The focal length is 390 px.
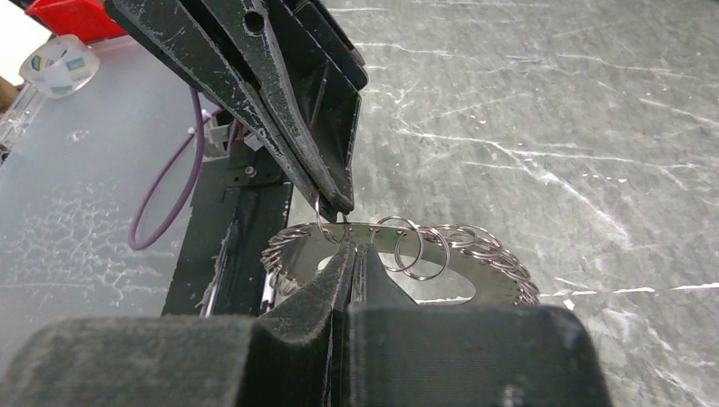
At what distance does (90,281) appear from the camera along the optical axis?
446 mm

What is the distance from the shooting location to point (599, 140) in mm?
368

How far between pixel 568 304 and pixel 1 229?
2.264ft

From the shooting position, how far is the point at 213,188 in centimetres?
46.7

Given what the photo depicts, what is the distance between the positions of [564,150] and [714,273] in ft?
0.502

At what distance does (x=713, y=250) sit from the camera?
292 millimetres

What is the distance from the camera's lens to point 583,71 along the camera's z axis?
0.417 m

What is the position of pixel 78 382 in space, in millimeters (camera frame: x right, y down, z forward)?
(-22, 14, 31)

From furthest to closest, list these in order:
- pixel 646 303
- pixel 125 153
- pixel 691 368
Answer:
pixel 125 153 → pixel 646 303 → pixel 691 368

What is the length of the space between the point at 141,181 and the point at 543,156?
1.570ft

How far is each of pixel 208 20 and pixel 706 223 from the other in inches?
14.97

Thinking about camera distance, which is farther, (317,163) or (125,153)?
(125,153)

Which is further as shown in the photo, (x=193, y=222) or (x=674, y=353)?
(x=193, y=222)

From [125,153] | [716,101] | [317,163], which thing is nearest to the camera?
[317,163]

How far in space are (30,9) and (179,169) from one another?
0.543 metres

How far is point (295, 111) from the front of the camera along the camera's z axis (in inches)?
6.00

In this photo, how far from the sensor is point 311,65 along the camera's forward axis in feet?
0.620

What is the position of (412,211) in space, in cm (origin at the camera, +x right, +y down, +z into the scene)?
(5.2, 0.8, 38.3)

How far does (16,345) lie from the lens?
16.84 inches

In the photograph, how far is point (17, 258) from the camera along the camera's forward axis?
50.2 cm

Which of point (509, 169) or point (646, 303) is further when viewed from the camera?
point (509, 169)

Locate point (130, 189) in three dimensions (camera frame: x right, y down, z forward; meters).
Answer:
(-0.293, -0.018, 0.510)

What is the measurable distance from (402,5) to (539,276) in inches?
17.27
